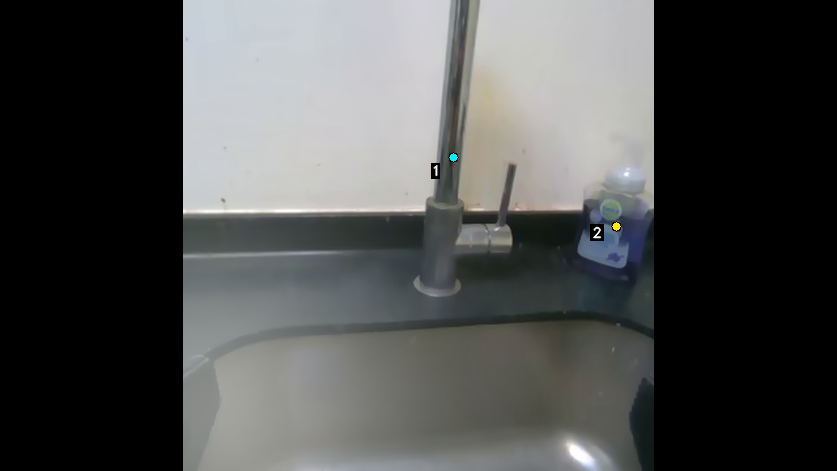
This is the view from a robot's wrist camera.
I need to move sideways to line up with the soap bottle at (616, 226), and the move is 8.1 inches right.
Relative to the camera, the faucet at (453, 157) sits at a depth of 15.7 inches.
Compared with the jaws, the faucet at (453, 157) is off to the right.
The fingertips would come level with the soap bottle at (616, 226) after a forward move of 14.1 inches.
